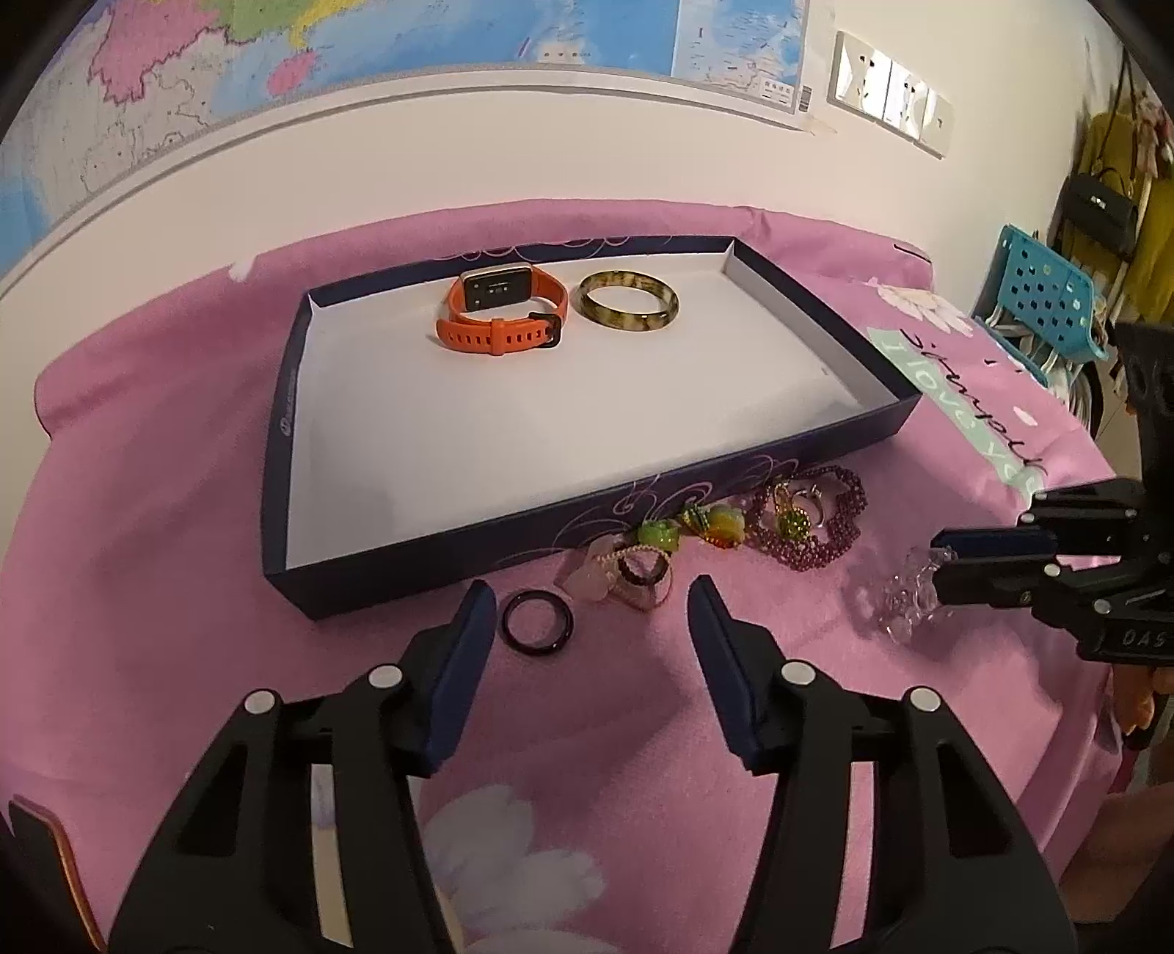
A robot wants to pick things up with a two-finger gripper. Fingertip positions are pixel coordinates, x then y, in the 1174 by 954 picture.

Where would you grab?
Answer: [[423, 331], [576, 307]]

